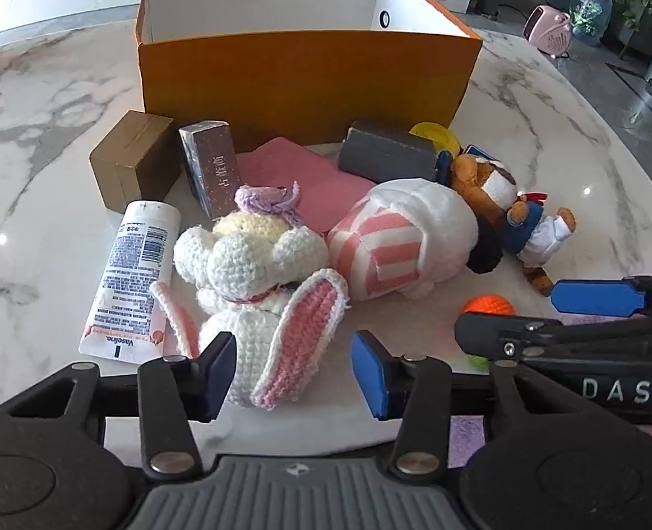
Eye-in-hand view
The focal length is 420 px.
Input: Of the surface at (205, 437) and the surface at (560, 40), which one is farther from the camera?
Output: The surface at (560, 40).
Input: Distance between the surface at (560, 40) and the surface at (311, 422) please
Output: 2121 mm.
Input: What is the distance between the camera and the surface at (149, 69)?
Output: 256 mm.
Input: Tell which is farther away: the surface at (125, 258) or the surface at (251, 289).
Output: The surface at (125, 258).
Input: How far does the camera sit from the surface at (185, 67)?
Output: 266 mm.
